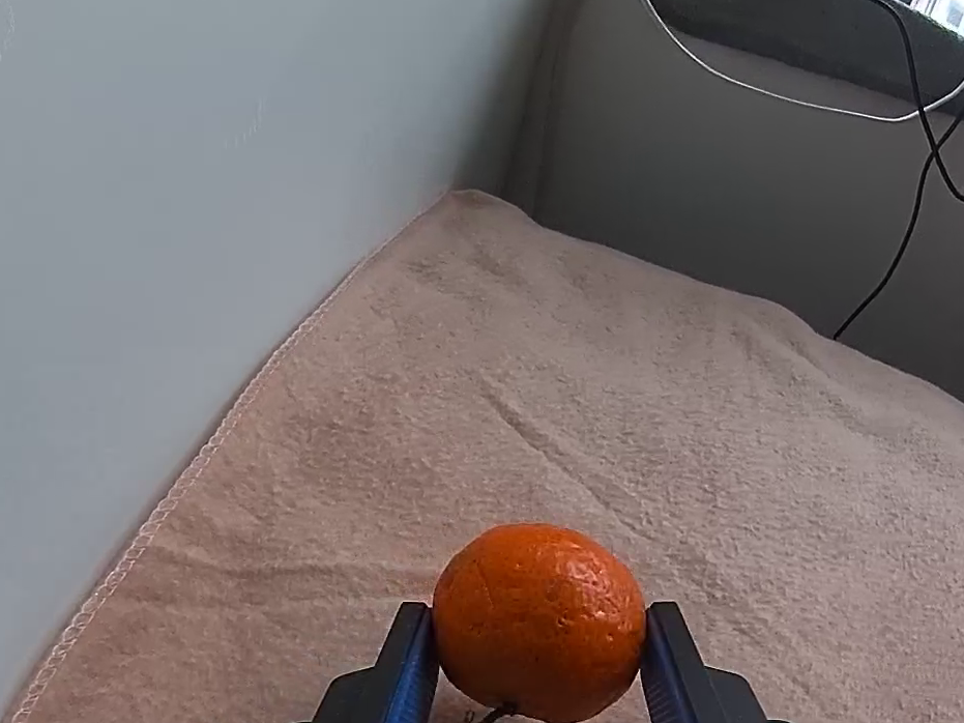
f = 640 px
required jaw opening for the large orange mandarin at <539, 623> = 0.037 meters
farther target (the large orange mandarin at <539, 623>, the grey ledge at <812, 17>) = the grey ledge
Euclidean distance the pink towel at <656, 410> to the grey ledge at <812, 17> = 0.298 meters
